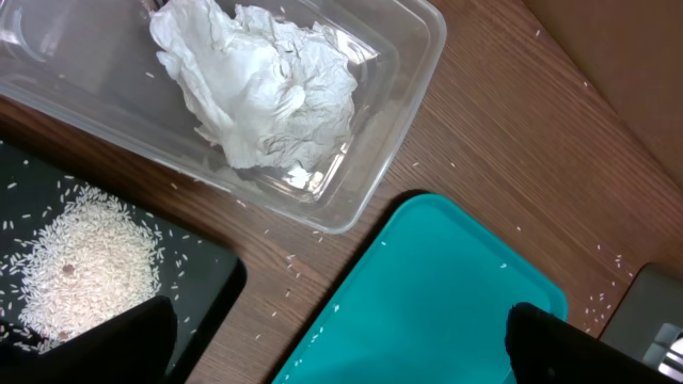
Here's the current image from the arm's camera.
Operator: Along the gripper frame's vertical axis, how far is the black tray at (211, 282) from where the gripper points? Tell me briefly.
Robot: You'd move 6 inches down.
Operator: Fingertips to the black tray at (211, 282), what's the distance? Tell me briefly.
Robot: Close to 11 inches.
